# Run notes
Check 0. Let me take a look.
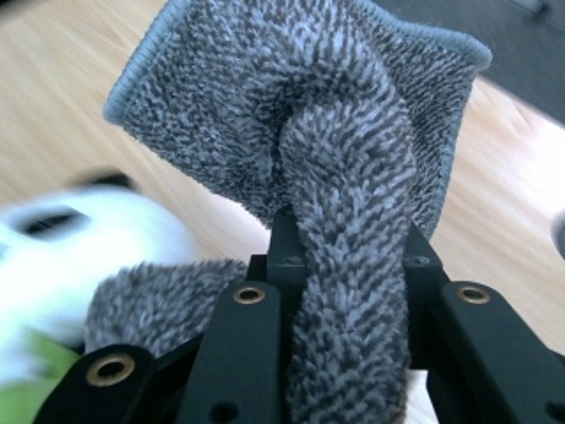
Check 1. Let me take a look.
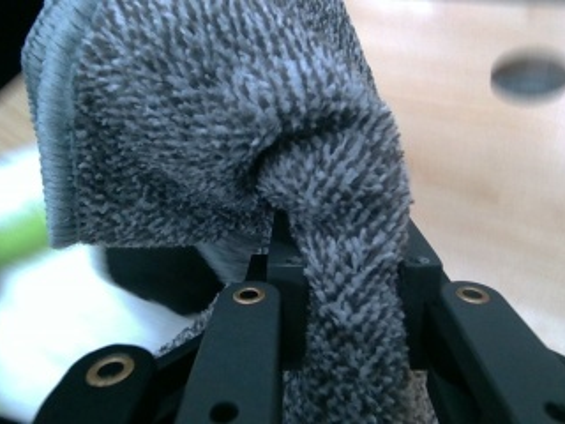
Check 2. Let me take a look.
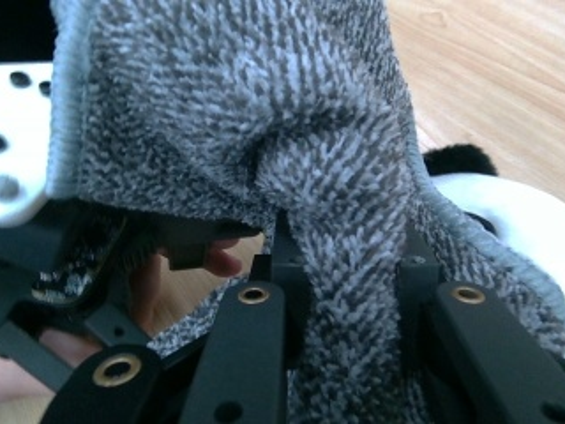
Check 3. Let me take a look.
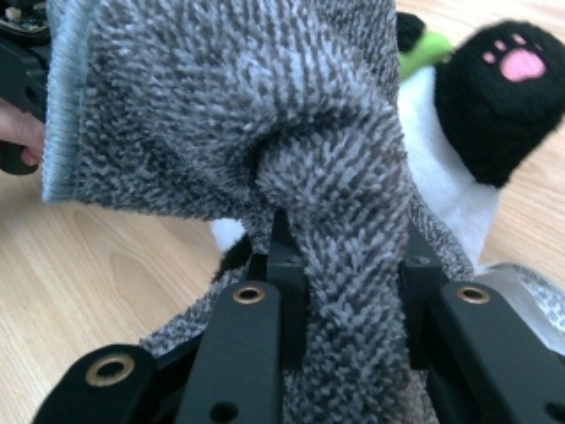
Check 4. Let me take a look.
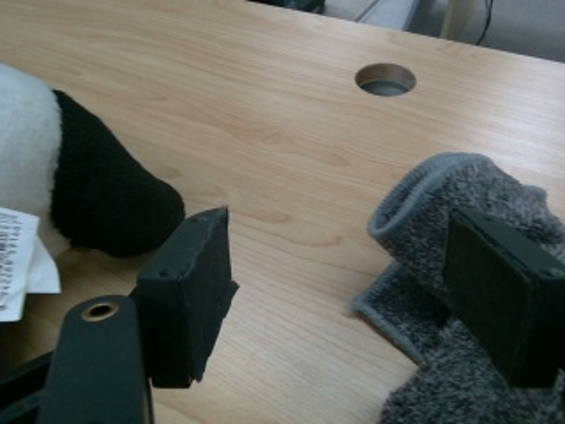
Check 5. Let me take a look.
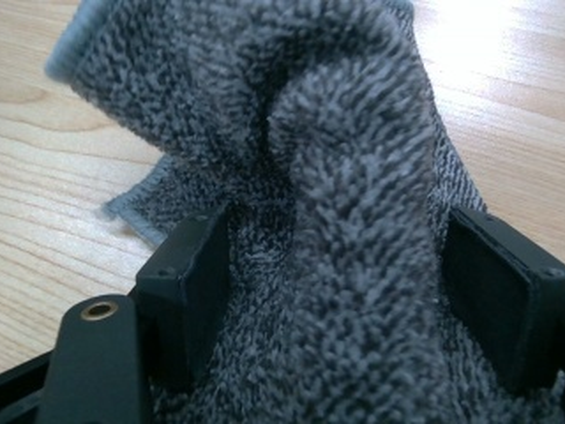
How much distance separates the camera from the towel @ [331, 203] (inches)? I'd estimate 2.7 in.
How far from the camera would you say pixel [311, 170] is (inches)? The depth is 2.8 in.
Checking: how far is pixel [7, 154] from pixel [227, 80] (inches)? Just about 4.2 in.
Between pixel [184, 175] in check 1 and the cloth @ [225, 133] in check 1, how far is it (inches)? Close to 0.6 in.
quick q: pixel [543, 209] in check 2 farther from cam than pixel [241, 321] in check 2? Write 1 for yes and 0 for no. 1
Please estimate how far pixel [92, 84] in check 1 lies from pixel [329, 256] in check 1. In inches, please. Roughly 2.3 in in a straight line.
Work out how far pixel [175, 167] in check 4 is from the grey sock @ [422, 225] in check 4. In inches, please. Looks like 7.0 in.
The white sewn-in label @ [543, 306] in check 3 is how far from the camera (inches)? Maybe 7.5 in.
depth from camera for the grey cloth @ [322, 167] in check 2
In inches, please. It's roughly 2.9 in from the lens.
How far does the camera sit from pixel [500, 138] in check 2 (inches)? About 8.3 in from the camera.
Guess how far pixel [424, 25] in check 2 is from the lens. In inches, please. 10.2 in from the camera.
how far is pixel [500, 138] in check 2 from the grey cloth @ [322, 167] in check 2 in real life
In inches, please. About 7.2 in, straight-line.
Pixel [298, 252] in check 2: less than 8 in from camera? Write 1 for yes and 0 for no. 1
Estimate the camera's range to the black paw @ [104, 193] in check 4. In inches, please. Approximately 7.2 in.
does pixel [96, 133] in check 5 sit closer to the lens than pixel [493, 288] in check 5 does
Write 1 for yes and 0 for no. 0
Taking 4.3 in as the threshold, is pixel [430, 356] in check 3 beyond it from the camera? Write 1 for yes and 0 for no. 0
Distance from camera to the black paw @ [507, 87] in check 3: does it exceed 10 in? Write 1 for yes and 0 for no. 0
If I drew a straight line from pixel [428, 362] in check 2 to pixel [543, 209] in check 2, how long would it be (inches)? It's about 3.4 in.
